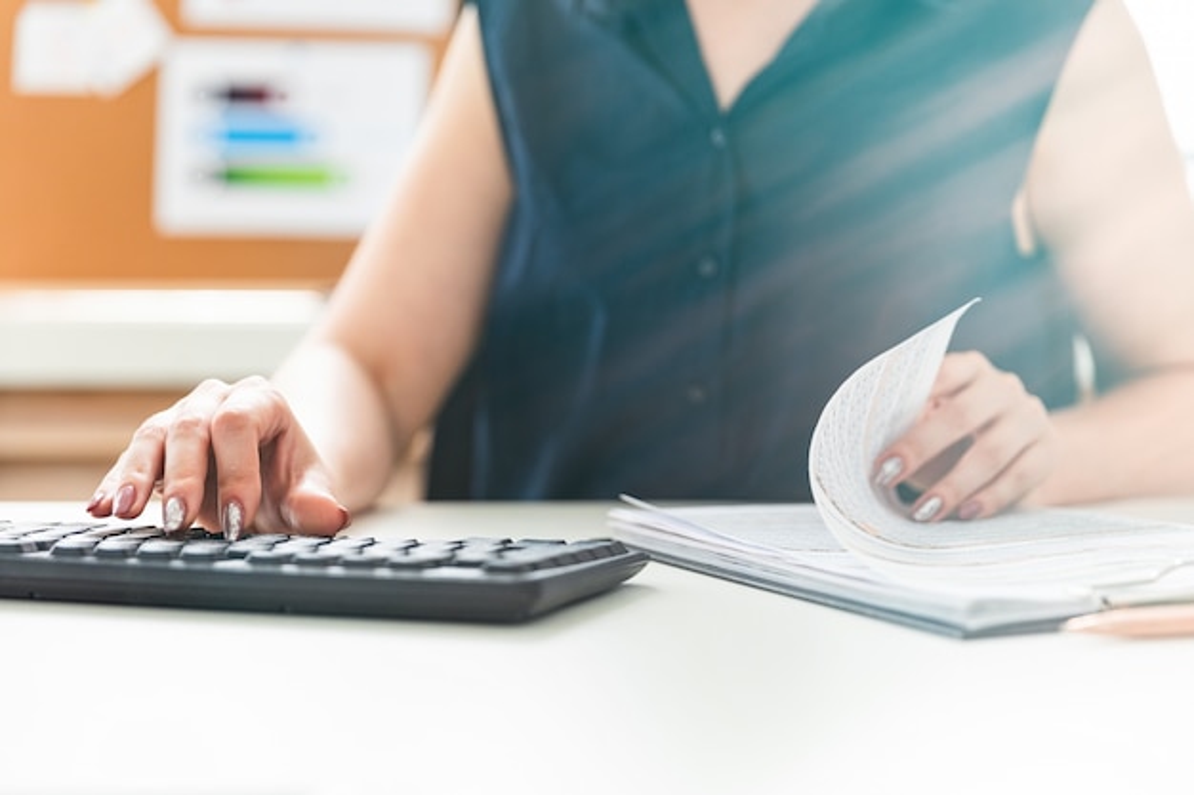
depth from camera for the bar chart printout
I need it in feet. Roughly is fine. Just the number. 7
Which object has the greater depth, the surface at x=1130, y=77 or the surface at x=229, y=490? surface at x=1130, y=77
Compute the depth of the surface at x=437, y=325 in camera coordinates. I need it in feet. Roughly is fine. Just the number. 4
What's the range from the camera to the surface at x=1133, y=426 (feet)? Roughly is fine. Just the number. 4
Taking depth into account, what's the distance between the bar chart printout at pixel x=283, y=134 and the surface at x=229, y=490 (feet)? Roughly is fine. Just the number. 4
